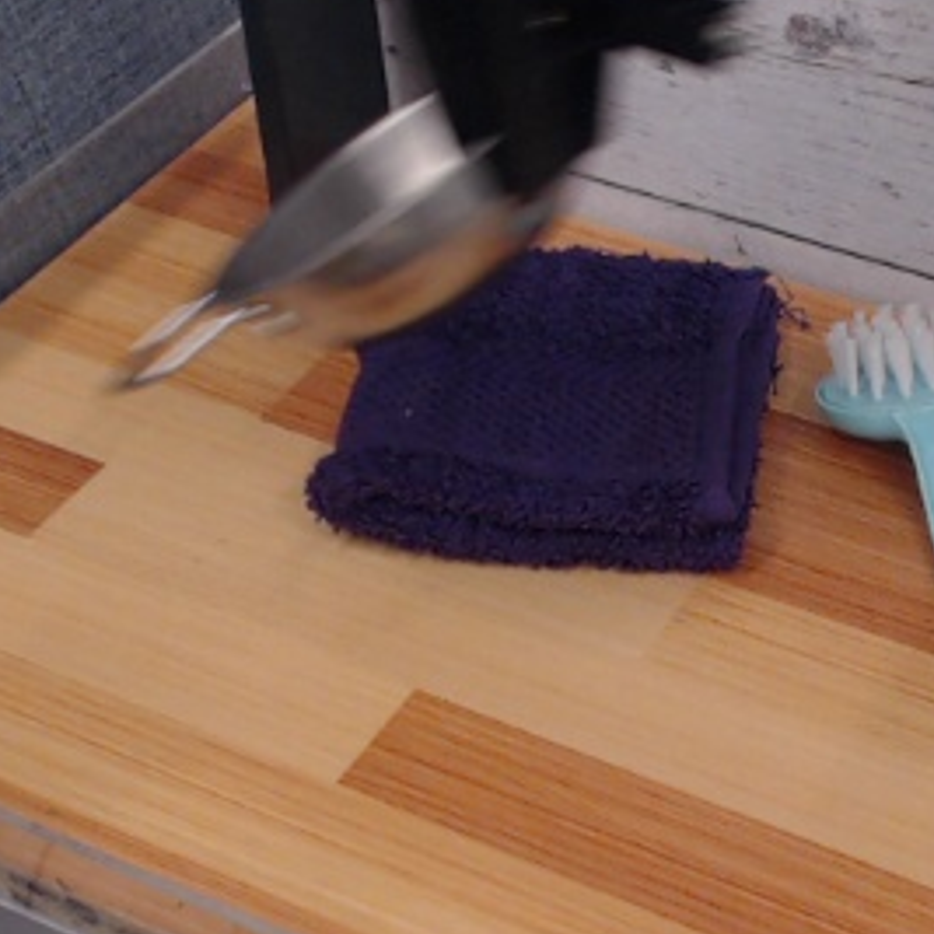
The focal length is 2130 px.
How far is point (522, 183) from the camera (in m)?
0.414
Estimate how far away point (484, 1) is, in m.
0.386
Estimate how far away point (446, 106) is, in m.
0.414
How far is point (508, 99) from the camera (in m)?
0.399
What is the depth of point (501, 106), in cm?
40.2
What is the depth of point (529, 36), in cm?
38.6
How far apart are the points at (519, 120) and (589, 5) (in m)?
0.028
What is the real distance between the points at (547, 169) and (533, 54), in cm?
2.9
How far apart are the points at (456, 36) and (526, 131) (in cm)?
2.5
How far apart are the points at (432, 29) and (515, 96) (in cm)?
2.2
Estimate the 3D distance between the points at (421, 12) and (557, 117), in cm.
3.5
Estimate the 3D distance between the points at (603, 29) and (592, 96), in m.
0.034
